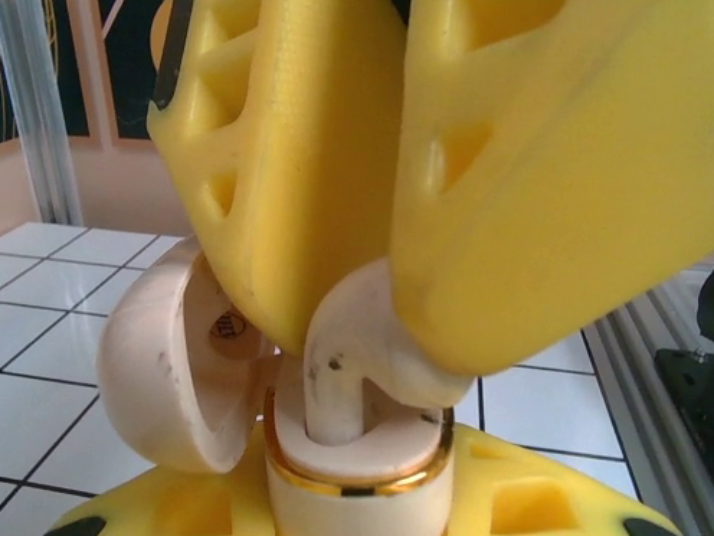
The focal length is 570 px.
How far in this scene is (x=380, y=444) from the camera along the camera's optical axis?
6.3 centimetres

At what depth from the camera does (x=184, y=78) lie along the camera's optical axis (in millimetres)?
74

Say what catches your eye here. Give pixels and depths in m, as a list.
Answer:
- beige charging case (354, 528): 0.062 m

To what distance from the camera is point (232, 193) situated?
0.06m

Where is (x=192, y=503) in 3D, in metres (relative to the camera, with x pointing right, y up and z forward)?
(-0.021, -0.030, 0.074)

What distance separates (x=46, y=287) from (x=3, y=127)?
0.25 m

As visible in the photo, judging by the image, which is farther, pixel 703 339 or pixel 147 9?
pixel 147 9

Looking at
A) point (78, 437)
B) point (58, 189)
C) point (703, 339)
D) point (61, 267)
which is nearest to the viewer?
point (78, 437)

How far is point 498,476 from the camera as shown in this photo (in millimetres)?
77

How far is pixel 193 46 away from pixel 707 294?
39.9cm

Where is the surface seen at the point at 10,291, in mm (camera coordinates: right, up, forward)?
(-367, -25, 593)

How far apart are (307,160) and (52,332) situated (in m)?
0.55

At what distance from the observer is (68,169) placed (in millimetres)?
777

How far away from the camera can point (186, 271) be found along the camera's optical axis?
65 millimetres

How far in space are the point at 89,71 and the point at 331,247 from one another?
0.78 metres

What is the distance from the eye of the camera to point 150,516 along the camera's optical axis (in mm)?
71

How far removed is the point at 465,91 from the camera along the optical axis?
4.7 centimetres

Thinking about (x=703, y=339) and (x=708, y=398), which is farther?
(x=703, y=339)
